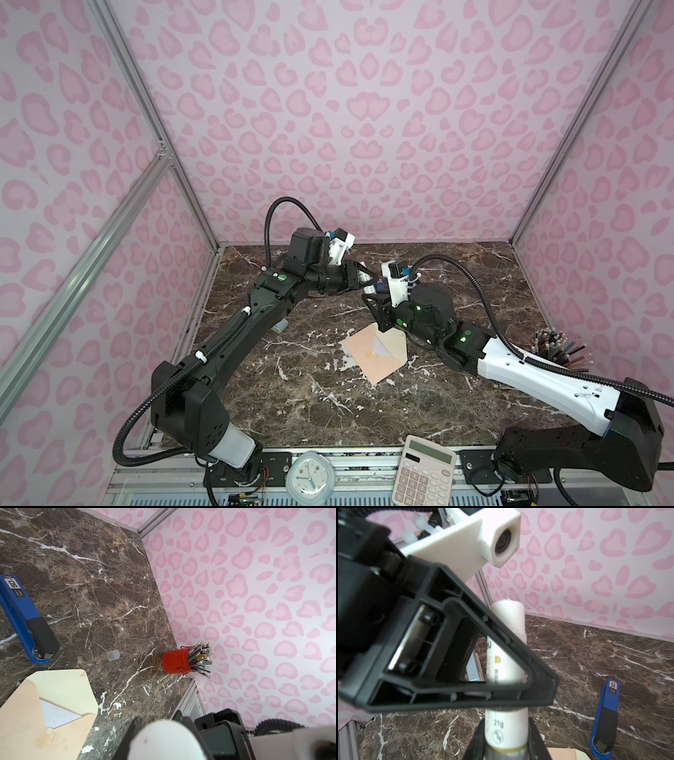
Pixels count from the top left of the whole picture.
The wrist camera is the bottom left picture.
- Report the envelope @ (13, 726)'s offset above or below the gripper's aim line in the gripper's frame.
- 13.6 cm down
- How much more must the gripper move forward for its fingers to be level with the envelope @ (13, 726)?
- 9.7 cm
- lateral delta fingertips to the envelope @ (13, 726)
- 23.8 cm to the left
